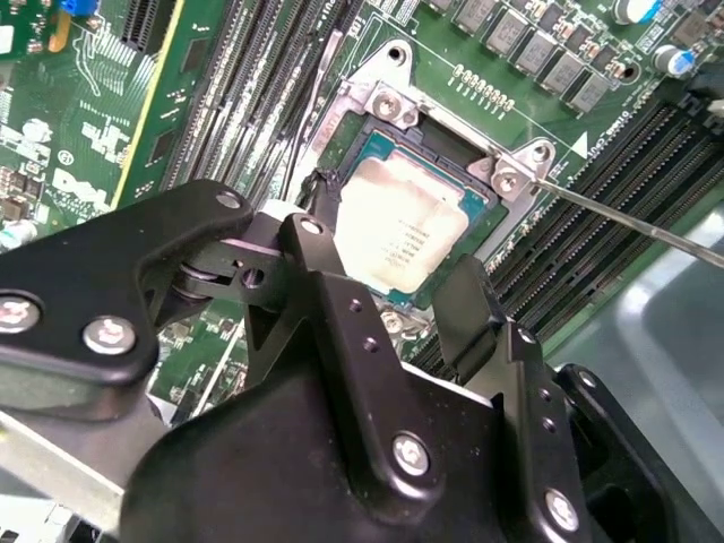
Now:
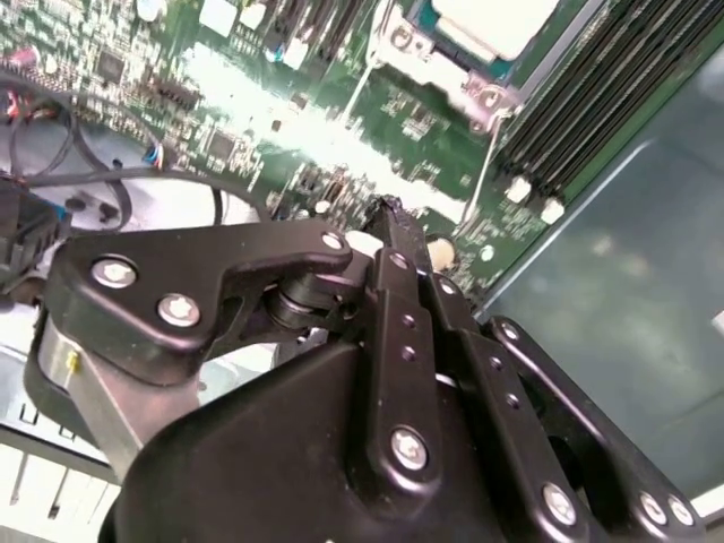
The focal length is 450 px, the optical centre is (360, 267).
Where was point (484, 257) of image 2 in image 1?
hidden
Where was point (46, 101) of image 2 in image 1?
out of view
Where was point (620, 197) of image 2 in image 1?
hidden
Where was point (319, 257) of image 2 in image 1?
moved
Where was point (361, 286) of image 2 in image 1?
on the gripper
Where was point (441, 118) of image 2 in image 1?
hidden
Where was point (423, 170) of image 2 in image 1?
hidden
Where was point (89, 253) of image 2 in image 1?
on the gripper
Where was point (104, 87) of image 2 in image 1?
out of view
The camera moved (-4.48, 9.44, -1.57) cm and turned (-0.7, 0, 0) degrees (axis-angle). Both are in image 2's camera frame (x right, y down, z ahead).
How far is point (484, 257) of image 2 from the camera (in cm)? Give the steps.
Match in image 1: hidden, so can't triangulate
Depth by eye ≈ 24.5 cm
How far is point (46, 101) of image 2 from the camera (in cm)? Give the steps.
Match in image 1: out of view, so can't triangulate
Depth by eye ≈ 20.8 cm
